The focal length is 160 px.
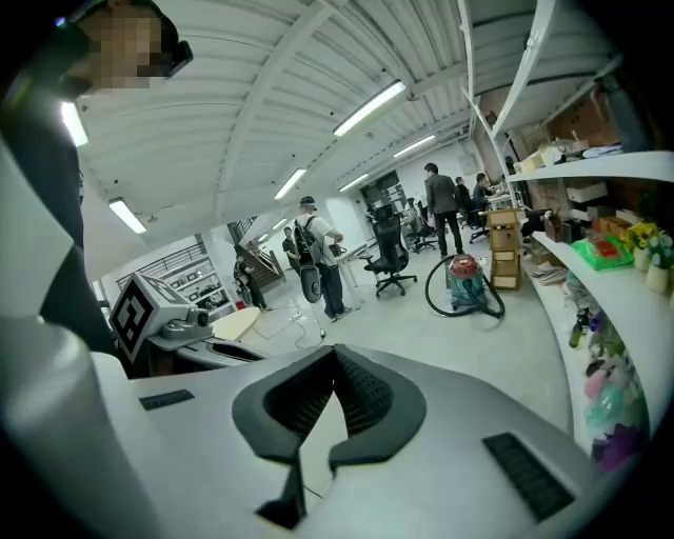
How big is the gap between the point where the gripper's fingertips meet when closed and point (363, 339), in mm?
1683

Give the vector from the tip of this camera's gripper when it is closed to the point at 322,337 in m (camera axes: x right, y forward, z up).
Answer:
(-0.136, 1.797, -0.835)

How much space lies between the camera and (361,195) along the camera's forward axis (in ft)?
16.864

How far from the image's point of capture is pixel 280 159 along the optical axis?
2.610 metres

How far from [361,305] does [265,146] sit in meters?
2.951

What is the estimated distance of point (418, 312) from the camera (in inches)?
65.50

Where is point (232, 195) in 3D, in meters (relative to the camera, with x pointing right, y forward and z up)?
(-2.178, 2.912, 1.529)

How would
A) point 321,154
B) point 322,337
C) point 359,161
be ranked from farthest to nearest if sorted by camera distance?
point 359,161 → point 321,154 → point 322,337

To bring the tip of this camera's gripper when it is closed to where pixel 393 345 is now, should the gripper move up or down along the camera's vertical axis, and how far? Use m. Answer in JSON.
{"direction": "down", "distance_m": 0.678}

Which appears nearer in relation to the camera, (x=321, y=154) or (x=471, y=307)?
(x=471, y=307)

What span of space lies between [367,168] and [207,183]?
410.6 cm

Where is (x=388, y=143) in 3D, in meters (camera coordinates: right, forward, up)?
(1.321, 3.239, 3.020)

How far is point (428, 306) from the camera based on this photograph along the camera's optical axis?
65.95 inches

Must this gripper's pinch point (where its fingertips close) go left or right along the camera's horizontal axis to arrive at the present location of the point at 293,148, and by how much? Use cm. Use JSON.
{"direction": "left", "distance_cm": 72.8}

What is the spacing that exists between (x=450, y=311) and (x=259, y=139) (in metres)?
3.337

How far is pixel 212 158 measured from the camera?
1749 mm

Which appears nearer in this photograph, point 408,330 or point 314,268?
point 408,330

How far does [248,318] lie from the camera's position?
1.122 metres

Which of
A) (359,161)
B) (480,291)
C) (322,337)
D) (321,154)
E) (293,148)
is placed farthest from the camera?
(359,161)

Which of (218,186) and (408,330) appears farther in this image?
(218,186)

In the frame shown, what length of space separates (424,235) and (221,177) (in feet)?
13.823

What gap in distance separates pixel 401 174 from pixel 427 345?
17.586 ft

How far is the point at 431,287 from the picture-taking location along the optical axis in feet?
6.680

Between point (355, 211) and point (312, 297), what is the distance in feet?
12.895

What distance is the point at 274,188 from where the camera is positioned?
11.497 feet

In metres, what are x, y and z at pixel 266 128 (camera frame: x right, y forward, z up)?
(-0.943, 1.730, 1.938)

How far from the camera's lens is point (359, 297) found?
269.9 centimetres
